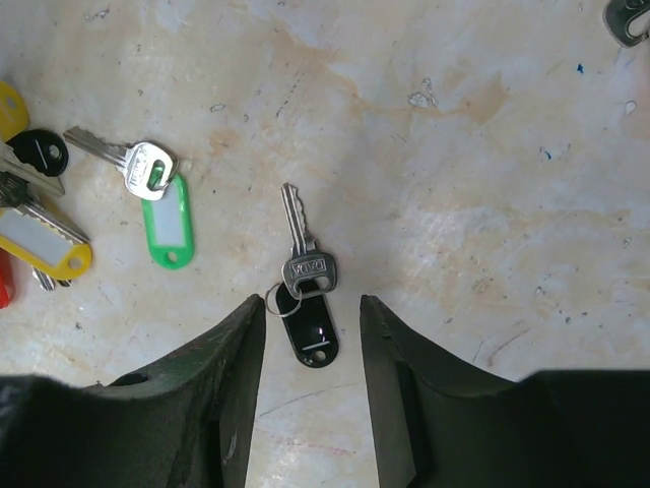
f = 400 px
The yellow-tagged key located at 18,112 — depth in millimetres? Roughly is fine.
Answer: 175 millimetres
Can u tell how long the green-tagged key located at 168,219 is
[millimetres] Roughly is fine.
Answer: 35 millimetres
Based on this photo, what's the distance between the green-tagged key located at 168,219 and the yellow-tagged key located at 18,112 in millimetres? Roughly is fine.
Answer: 79 millimetres
distance camera the green-tagged key located at 168,219
[millimetres] Roughly is fine.
Answer: 185 millimetres
